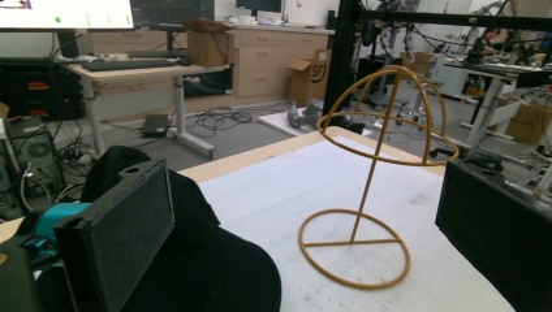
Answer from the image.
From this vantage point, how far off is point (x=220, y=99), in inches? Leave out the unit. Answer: 118.2
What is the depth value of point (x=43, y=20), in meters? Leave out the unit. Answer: 1.309
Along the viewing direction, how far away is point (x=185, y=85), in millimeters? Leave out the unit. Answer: 2733
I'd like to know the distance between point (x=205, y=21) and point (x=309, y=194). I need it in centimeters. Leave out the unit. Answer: 136.8
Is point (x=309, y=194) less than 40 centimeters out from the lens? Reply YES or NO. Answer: NO
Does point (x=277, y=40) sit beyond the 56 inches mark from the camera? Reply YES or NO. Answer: YES
